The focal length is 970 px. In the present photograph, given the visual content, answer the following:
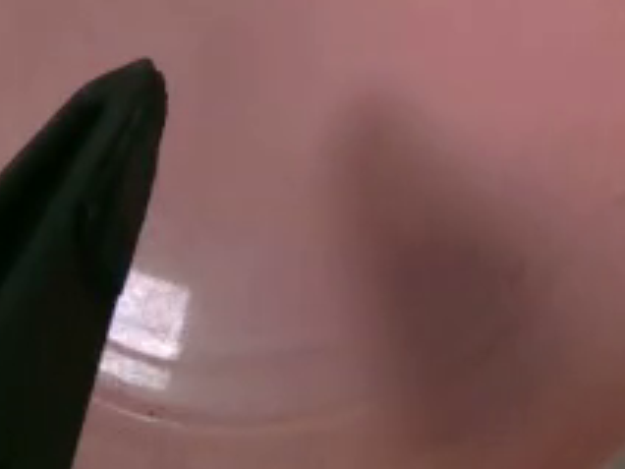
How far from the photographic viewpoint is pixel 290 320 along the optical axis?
0.528ft

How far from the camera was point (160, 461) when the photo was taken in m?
0.163

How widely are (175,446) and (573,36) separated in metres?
0.091

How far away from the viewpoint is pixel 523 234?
15.0cm

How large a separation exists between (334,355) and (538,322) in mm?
33

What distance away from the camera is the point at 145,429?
0.541 feet

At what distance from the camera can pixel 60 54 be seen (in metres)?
0.176

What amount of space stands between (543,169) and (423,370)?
0.120 ft

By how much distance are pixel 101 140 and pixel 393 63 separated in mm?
66

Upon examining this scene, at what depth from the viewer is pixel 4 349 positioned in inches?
3.38

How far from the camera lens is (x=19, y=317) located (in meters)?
0.089

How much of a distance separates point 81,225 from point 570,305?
7.4 cm

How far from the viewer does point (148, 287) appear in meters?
0.168

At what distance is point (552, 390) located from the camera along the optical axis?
14.0cm

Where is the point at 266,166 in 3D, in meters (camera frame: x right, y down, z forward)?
(-0.008, -0.011, 0.165)

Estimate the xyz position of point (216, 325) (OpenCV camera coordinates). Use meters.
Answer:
(-0.015, 0.015, 0.164)

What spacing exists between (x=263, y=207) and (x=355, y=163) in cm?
1.7

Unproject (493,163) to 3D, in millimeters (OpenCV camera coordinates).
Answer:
(29, -11, 153)
